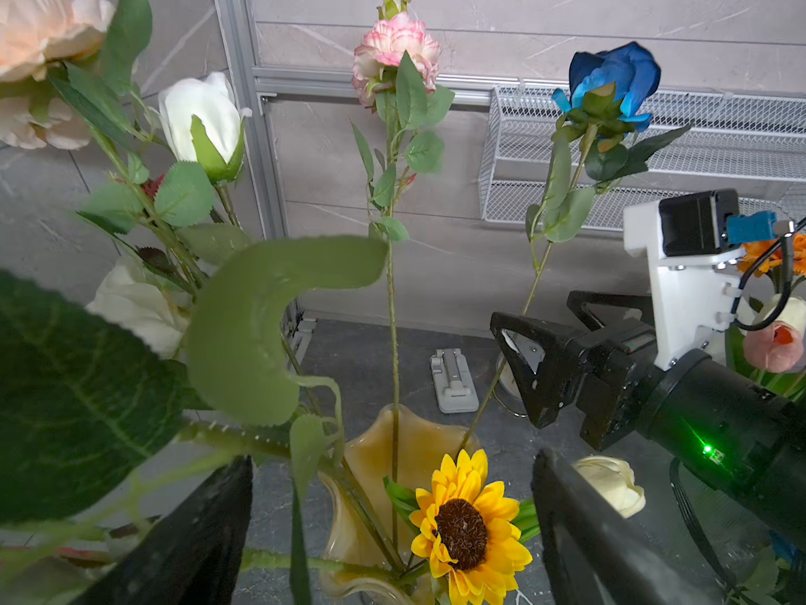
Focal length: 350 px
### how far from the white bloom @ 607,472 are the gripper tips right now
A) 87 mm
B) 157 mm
B

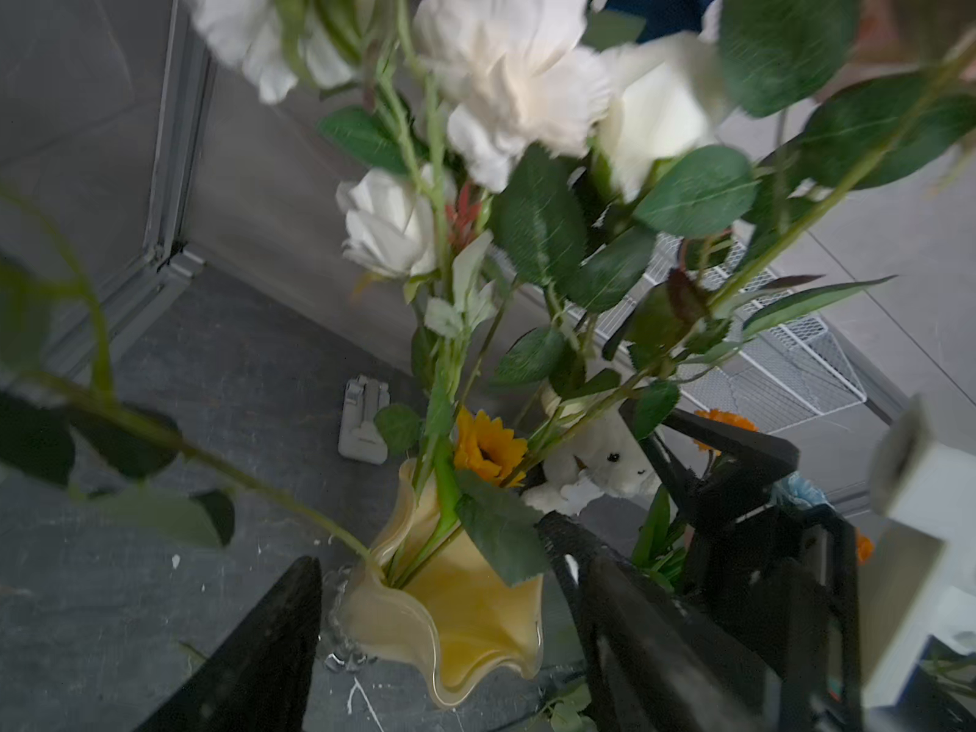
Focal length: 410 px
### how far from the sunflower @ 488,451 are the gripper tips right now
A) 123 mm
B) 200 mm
B

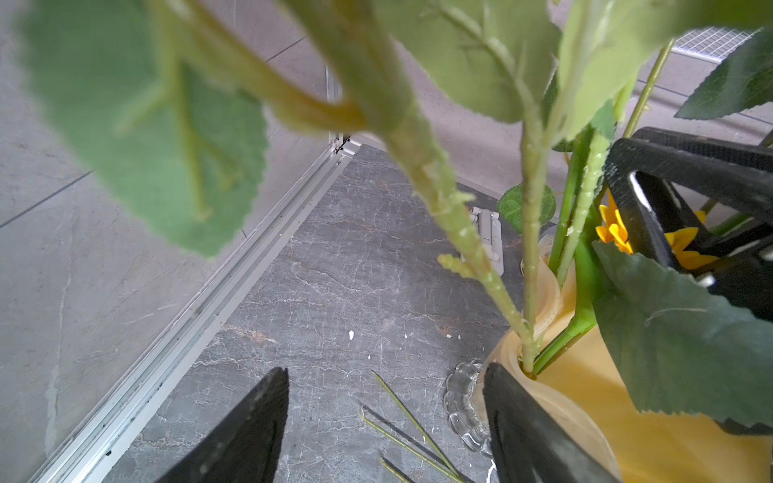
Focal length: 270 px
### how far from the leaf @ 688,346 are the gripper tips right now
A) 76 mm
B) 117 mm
B

